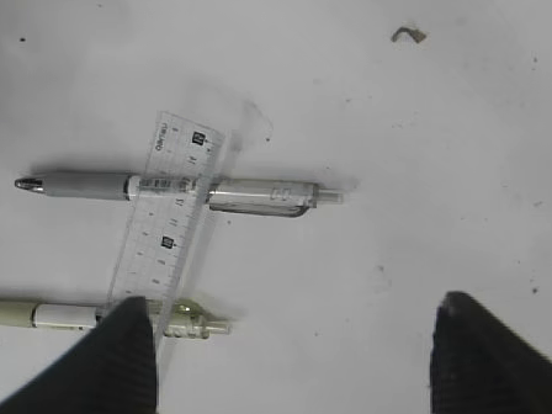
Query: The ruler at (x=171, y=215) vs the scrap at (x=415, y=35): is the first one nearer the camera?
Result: No.
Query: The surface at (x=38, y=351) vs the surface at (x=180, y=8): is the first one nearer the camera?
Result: No.
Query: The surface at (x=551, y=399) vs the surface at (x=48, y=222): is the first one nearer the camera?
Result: Yes.
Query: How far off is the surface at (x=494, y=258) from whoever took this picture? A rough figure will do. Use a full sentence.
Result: The distance between the camera and the surface at (x=494, y=258) comes out to 257 millimetres.
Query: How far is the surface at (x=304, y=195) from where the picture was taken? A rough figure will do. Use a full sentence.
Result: From the lens, the surface at (x=304, y=195) is about 256 millimetres away.
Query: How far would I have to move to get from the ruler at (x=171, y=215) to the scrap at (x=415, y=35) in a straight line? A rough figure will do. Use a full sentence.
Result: The segment joining the ruler at (x=171, y=215) and the scrap at (x=415, y=35) has a length of 131 millimetres.
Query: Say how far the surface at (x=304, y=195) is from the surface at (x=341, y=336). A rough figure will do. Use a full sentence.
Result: Going straight from the surface at (x=304, y=195) to the surface at (x=341, y=336) covers 72 millimetres.
